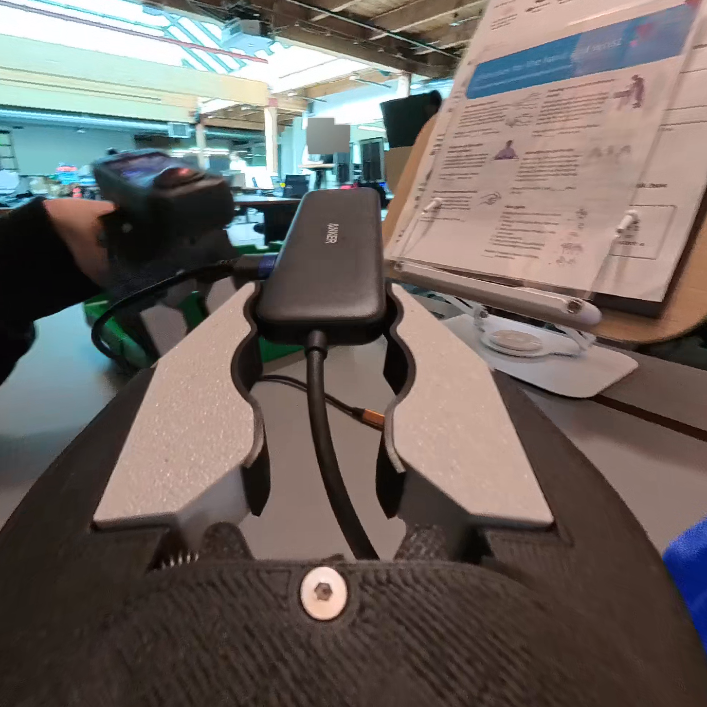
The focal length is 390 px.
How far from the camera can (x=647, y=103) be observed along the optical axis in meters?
0.34

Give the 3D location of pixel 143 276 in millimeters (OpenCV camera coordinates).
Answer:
(-135, -51, 237)

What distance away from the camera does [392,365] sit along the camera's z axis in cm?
10.7

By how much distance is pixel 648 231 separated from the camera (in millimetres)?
329

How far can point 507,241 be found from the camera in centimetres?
39.7

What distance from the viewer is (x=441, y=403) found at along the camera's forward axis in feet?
0.28

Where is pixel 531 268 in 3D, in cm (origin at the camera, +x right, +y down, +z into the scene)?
(16.4, -8.2, 37.4)

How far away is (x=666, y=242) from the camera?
320 millimetres

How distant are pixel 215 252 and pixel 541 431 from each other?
244 mm

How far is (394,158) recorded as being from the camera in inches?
80.07

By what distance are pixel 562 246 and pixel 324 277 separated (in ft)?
1.04

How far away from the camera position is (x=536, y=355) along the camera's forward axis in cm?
48.4

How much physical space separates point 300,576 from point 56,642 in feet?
0.10

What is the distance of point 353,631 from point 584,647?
0.03 m

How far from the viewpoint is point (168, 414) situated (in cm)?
7.8

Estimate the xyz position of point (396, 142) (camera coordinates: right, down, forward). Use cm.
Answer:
(21.9, -111.7, 198.1)

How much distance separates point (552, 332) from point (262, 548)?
1.577 feet
